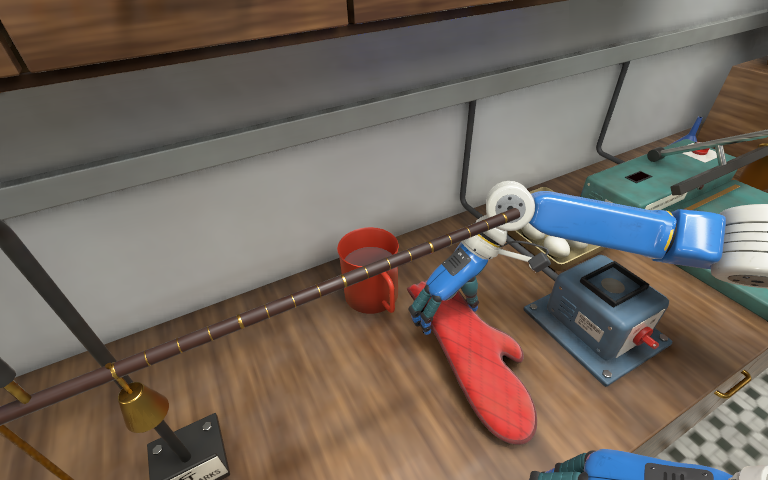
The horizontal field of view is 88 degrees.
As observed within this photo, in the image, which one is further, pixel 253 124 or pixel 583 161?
pixel 583 161

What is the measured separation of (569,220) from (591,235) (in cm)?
3.7

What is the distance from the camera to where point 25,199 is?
54.6cm

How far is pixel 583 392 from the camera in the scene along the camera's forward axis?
0.65 metres

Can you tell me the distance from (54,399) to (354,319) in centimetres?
53.2

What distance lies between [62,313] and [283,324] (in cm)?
43.0

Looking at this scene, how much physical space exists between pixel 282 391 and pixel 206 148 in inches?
16.15

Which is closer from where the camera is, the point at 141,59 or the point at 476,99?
the point at 141,59

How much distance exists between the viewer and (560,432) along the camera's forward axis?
0.60m

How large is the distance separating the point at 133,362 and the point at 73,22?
0.835 feet

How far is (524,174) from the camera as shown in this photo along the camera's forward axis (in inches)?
42.37

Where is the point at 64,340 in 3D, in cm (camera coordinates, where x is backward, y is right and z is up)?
(-71.0, -56.7, -17.8)

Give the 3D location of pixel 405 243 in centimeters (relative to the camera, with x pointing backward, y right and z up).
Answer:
(-94.6, 5.1, -0.8)

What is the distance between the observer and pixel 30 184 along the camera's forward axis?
53.9cm

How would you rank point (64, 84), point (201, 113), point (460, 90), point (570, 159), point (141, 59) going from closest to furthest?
1. point (141, 59)
2. point (64, 84)
3. point (201, 113)
4. point (460, 90)
5. point (570, 159)

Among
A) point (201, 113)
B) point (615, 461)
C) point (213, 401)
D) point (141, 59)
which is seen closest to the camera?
point (615, 461)

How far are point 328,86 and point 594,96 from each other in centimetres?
73.8

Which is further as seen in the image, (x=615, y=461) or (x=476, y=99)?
(x=476, y=99)

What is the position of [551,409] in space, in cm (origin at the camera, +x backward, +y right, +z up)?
(-62.5, 26.2, -26.5)

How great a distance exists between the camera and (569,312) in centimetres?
70.0

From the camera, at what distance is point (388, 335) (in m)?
0.74

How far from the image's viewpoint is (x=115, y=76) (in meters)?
0.54

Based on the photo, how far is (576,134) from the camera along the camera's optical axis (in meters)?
1.09
